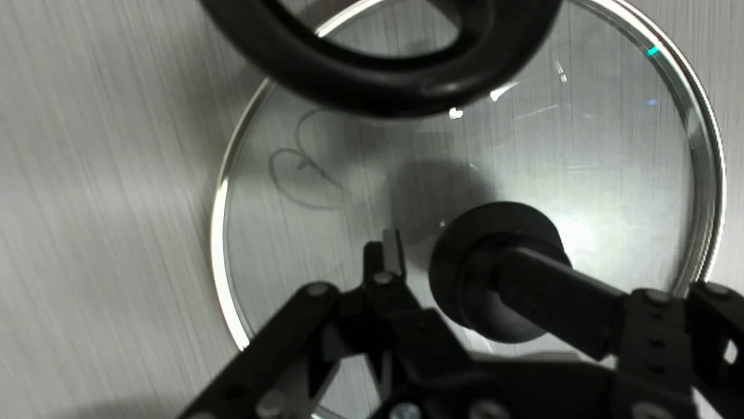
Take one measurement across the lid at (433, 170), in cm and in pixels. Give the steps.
Actual span ≈ 24.5 cm
Edges: (217, 197), (718, 136)
Span in the image = √((718 − 217)² + (197 − 136)²) = 505 px
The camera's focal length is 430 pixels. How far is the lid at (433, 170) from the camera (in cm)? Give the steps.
Distance from the camera = focal length × actual span ÷ span in the image = 430 × 24.5 ÷ 505 = 20.9 cm
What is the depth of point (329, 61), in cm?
7.8
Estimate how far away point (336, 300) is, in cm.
11.8
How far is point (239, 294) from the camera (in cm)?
20.8
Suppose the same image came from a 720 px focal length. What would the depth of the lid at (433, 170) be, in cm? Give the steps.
Distance from the camera = focal length × actual span ÷ span in the image = 720 × 24.5 ÷ 505 = 34.9 cm
